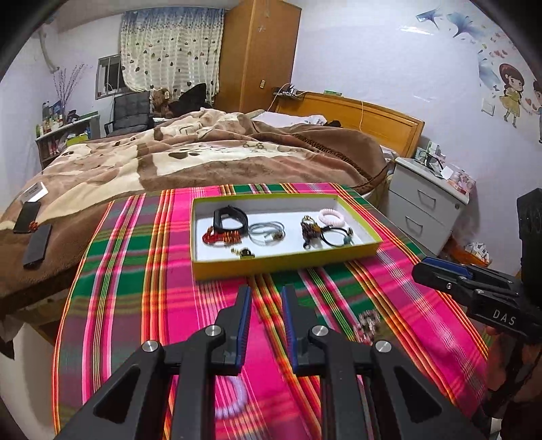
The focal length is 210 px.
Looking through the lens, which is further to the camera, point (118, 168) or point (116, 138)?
point (116, 138)

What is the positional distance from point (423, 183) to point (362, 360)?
977mm

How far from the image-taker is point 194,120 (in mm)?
1177

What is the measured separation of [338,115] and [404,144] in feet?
1.996

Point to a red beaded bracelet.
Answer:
(217,237)

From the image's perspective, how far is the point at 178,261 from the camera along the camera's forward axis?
257mm

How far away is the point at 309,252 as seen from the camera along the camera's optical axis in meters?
0.258

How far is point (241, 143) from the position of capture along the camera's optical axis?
98.4 cm

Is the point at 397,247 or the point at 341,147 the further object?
the point at 341,147

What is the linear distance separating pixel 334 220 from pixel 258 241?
0.167 metres

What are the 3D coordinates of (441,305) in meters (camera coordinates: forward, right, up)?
(0.236, 0.278, -0.112)

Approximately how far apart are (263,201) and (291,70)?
85.55 inches

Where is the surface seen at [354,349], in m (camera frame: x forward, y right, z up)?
(0.069, 0.034, -0.045)

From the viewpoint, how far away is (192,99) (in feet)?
6.389

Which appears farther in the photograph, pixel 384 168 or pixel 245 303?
pixel 384 168

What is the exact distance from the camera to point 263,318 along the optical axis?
0.690ft

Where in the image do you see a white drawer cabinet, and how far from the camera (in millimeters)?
[423,210], 754 millimeters

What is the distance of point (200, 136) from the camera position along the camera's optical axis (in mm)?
974

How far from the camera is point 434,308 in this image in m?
0.232
